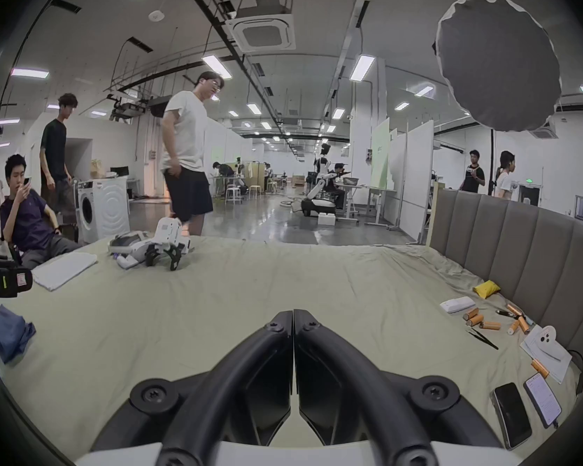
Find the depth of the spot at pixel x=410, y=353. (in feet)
1.1
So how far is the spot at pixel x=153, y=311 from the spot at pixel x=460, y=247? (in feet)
4.0
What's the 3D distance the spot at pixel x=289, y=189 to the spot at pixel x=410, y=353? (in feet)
21.5
